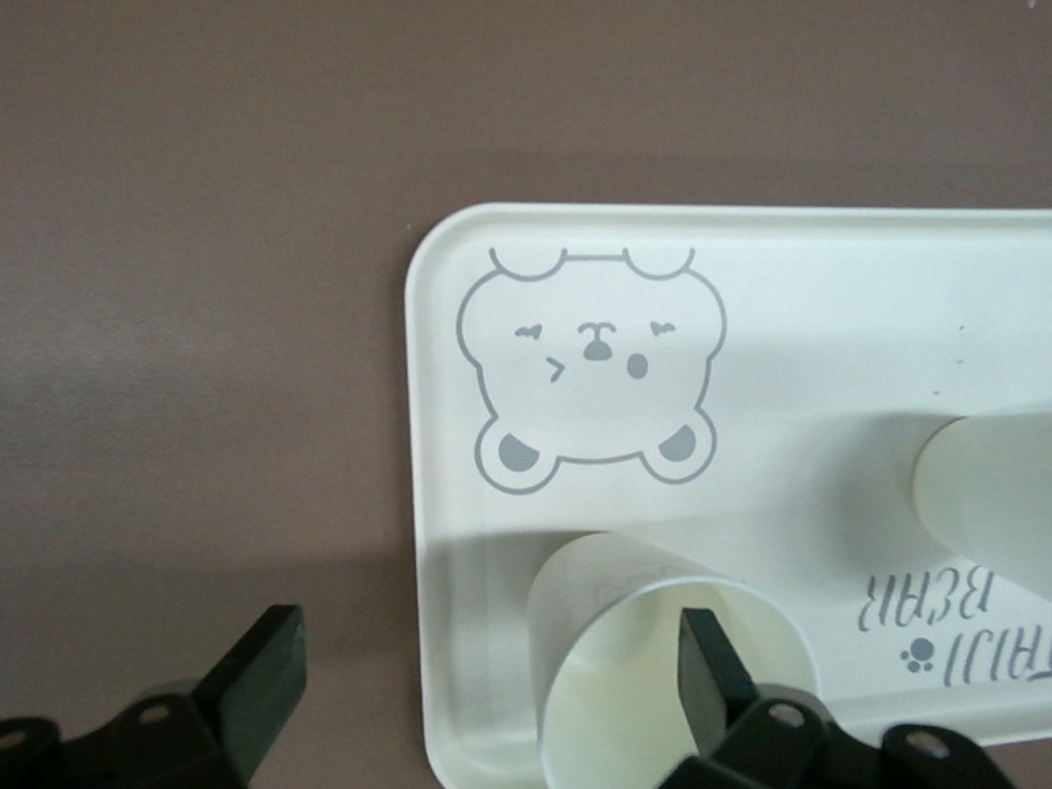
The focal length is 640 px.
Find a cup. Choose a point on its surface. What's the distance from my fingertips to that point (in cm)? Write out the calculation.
Where the fingertips would meet: pixel (491, 642), depth ≈ 16.4 cm
Cup: pixel (983, 469), depth ≈ 23.0 cm
Ahead = object depth - fingertip depth = 23.0 - 16.4 = 6.6 cm
Right of the fingertips ≈ 17.5 cm
Down from the fingertips ≈ -3.8 cm
Total distance = √(ahead² + right² + down²) = √(6.6² + 17.5² + (-3.8)²) = 19.1 cm
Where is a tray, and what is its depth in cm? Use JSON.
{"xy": [717, 385], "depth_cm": 24.8}
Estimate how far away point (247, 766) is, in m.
0.12
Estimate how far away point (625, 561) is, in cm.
20.2
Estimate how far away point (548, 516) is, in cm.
24.0
